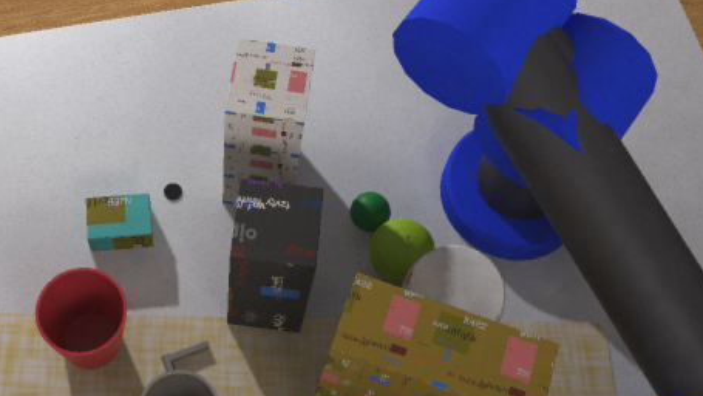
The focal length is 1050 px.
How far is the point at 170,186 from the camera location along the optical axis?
1.048 metres

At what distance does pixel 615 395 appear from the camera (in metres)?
1.017

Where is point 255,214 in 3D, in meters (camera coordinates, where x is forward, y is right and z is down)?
(0.855, -0.078, 0.013)

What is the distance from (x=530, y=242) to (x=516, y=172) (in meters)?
0.122

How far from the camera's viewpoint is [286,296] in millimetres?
911

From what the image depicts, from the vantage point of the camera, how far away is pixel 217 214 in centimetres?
104.3

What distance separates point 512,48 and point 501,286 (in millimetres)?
205

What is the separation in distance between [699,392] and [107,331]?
511 millimetres

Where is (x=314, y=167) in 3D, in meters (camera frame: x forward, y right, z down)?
(1.078, -0.038, -0.031)

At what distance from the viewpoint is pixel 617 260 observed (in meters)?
0.862

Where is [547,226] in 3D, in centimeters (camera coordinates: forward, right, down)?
(104.2, 18.7, 2.7)

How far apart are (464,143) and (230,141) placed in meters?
0.262

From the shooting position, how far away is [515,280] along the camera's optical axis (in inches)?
41.45

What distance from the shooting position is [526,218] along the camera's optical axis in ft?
3.405

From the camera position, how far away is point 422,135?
1.109m

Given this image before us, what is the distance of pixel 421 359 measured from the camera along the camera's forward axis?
78.2 centimetres
